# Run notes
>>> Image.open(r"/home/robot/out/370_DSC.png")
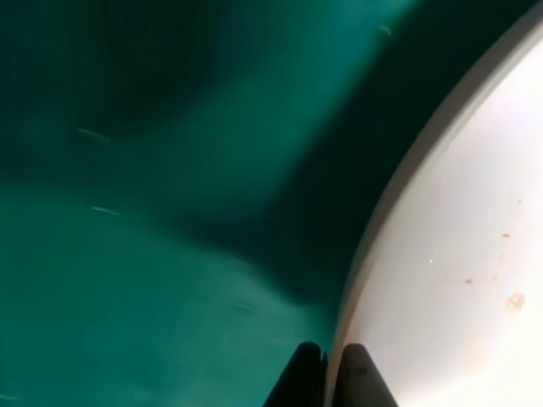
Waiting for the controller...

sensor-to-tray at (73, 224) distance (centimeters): 9.5
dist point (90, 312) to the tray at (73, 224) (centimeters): 2.1
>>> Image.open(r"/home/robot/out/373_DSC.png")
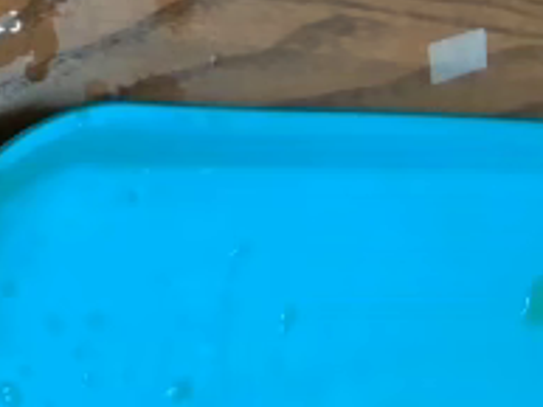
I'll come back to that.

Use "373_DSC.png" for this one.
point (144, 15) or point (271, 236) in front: point (144, 15)
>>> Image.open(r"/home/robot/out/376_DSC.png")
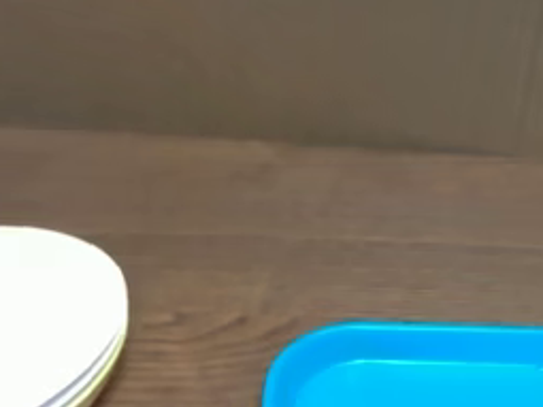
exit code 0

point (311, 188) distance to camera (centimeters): 54.8
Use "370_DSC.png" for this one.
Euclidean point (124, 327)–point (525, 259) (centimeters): 8.2
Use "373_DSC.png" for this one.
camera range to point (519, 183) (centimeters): 30.6
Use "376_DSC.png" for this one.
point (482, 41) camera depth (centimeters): 55.8
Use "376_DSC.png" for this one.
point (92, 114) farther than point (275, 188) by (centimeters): 9.4
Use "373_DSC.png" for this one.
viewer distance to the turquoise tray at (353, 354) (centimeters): 26.9
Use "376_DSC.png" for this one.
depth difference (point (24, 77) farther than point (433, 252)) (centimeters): 17.4
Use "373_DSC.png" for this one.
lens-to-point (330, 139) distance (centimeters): 24.4
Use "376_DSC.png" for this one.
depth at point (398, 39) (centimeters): 56.8
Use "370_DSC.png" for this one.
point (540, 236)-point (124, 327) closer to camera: point (540, 236)
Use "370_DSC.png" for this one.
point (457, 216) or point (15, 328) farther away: point (15, 328)
